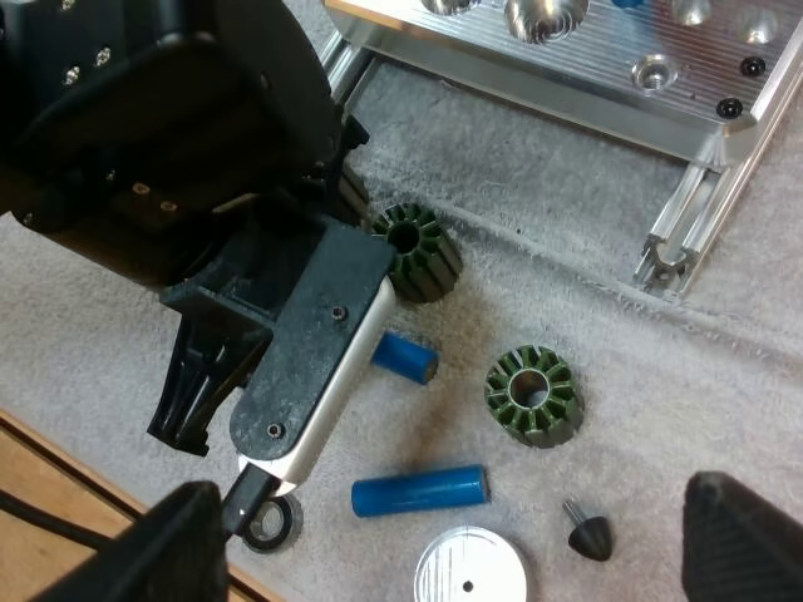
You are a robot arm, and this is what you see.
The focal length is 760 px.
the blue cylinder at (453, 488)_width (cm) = 1.6
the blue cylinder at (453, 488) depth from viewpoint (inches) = 13.7
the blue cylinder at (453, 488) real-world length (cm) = 6.5
